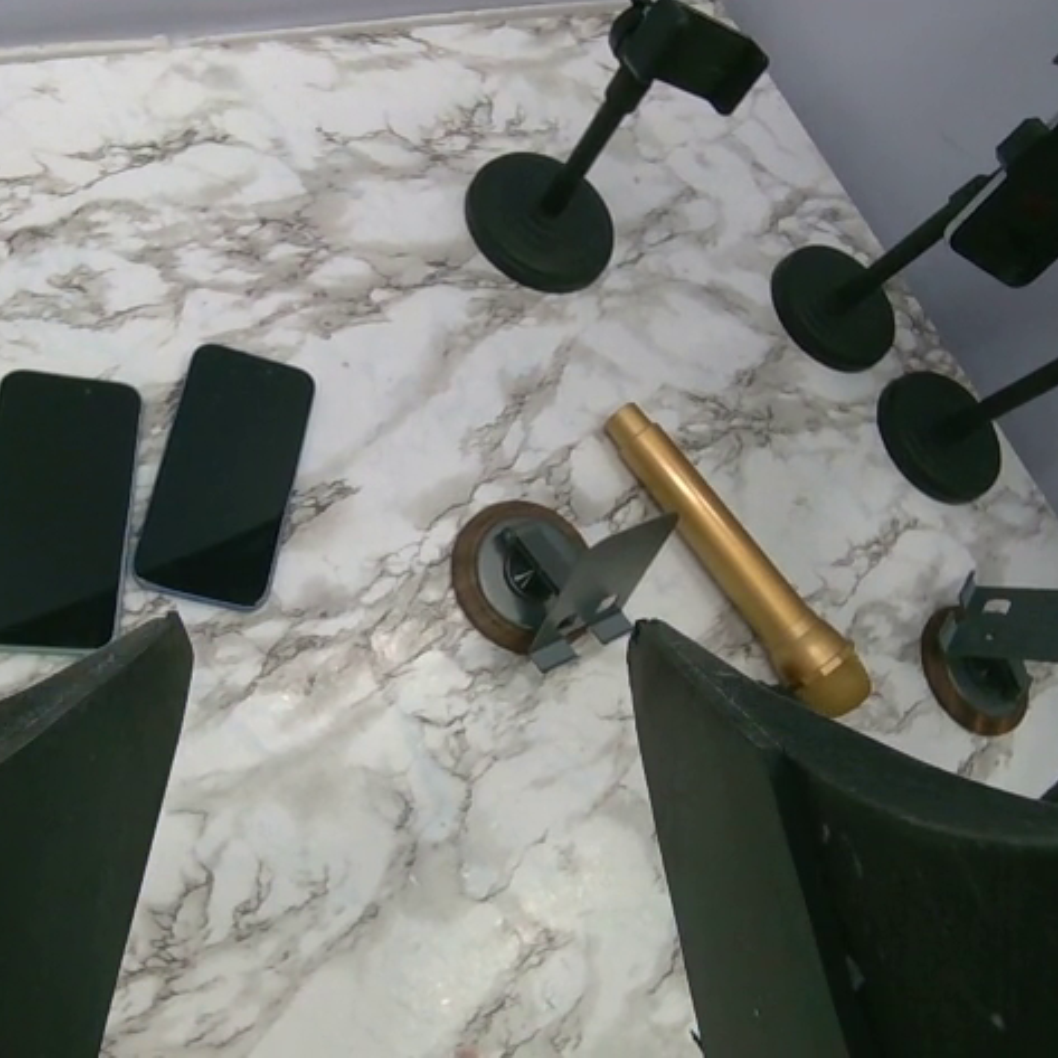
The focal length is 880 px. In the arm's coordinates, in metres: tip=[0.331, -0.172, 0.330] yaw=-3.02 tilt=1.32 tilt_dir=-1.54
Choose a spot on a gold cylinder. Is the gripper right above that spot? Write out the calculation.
Gold cylinder: at (813, 660)
Spot straight below the gripper: (204, 826)
Offset right in the image ~ 0.343 m
Offset up in the image ~ 0.103 m
Image right, in the arm's axes = (cos(yaw), sin(yaw)) = (cos(-3.02), sin(-3.02)) = (-0.993, -0.121)
Image up, in the arm's axes = (-sin(yaw), cos(yaw)) = (0.121, -0.993)
Move = offset right * image right + offset up * image up = 0.343 * (-0.993, -0.121) + 0.103 * (0.121, -0.993) = (-0.328, -0.144) m
Target = tip + move = (0.331, -0.172) + (-0.328, -0.144) = (0.003, -0.316) m
Distance to move = sqrt((-0.328)**2 + (-0.144)**2) = 0.358 m
Lined up (within 0.02 m)? 0.358 >= 0.02, so no
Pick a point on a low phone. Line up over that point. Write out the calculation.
Low phone: at (52, 511)
Spot straight below the gripper: (204, 826)
Offset right in the image ~ -0.091 m
Offset up in the image ~ 0.144 m
Image right, in the arm's axes = (cos(yaw), sin(yaw)) = (cos(-3.02), sin(-3.02)) = (-0.993, -0.121)
Image up, in the arm's axes = (-sin(yaw), cos(yaw)) = (0.121, -0.993)
Move = offset right * image right + offset up * image up = -0.091 * (-0.993, -0.121) + 0.144 * (0.121, -0.993) = (0.108, -0.132) m
Target = tip + move = (0.331, -0.172) + (0.108, -0.132) = (0.439, -0.304) m
Distance to move = sqrt(0.108**2 + (-0.132)**2) = 0.171 m
Lined up before the move (within 0.02 m)? 0.171 >= 0.02, so no
